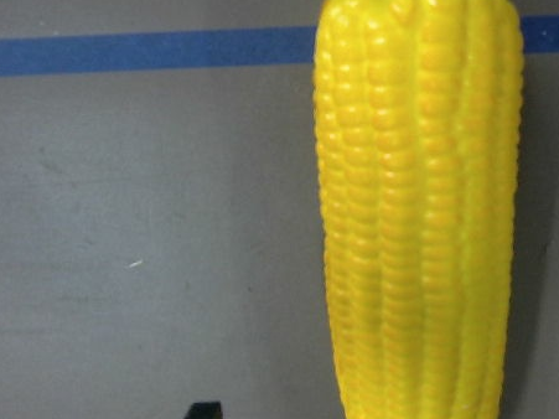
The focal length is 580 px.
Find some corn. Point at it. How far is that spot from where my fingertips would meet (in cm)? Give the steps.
Where the fingertips would meet: pixel (394, 412), depth ≈ 16.0 cm
Corn: pixel (419, 53), depth ≈ 11.4 cm
Forward = object depth - fingertip depth = 11.4 - 16.0 = -4.6 cm
Right of the fingertips ≈ 0.1 cm
Down from the fingertips ≈ -8.8 cm
Distance = √(forward² + right² + down²) = √((-4.6)² + 0.1² + (-8.8)²) = 9.9 cm
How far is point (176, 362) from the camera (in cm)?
18.9
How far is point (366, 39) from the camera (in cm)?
11.7
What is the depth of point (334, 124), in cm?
12.6
